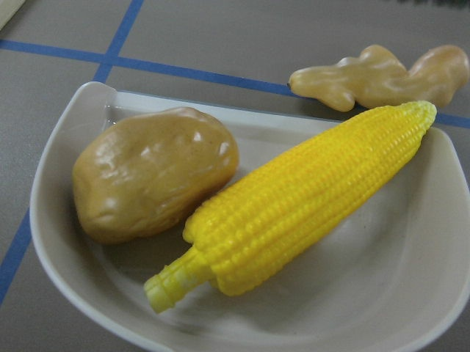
1. Determine the 3D coordinates of the knobbly ginger root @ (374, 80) in the camera frame, defined as x right, y down, z forward, and express them in cm.
10.2, -7.1, 24.9
2. Where is the brown potato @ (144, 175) located with respect to the camera? Answer as x, y, z in cm, with axes x right, y down, z forward.
-4.4, -0.1, 16.6
3. Using a camera-centered coordinate system with x right, y down, z forward, where is the yellow corn cob, in cm?
1.3, 2.0, 16.1
